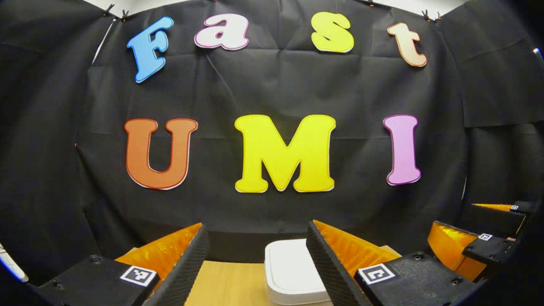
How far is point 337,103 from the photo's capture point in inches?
25.57

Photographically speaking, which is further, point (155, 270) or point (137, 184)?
point (137, 184)

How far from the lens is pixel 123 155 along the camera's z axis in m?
0.60

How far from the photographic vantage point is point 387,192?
65.5cm

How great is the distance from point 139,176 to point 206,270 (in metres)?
0.44

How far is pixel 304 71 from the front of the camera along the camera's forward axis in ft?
2.10

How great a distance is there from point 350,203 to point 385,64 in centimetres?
61.1

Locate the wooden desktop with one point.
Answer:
(231, 302)

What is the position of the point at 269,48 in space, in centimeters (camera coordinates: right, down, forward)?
(-0.3, -42.0, 63.4)

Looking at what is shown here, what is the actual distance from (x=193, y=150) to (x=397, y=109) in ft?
2.44

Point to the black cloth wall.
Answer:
(269, 85)

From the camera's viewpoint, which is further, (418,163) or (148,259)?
(418,163)

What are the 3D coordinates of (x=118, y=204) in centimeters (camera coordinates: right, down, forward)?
(-58.3, 24.0, 59.9)

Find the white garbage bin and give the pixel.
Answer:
[295, 283]

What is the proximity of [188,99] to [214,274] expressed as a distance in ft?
2.21

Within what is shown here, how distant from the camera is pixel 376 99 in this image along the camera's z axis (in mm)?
656

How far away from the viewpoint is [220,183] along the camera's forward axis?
628 mm

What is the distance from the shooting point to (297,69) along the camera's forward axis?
0.64 m

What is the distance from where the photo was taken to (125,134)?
0.61 metres
